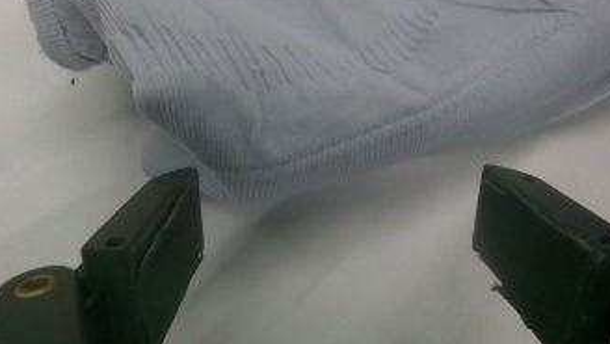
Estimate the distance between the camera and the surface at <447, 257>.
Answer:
About 14.7 centimetres.
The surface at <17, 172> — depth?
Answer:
About 13.1 centimetres.
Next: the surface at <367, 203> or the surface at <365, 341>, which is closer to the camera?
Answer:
The surface at <365, 341>.
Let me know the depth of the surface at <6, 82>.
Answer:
About 14.5 centimetres.
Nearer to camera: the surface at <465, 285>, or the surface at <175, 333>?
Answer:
The surface at <175, 333>.
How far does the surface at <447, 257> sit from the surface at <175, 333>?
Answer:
About 9.5 centimetres.
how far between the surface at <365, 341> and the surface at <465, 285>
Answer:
About 4.3 centimetres.
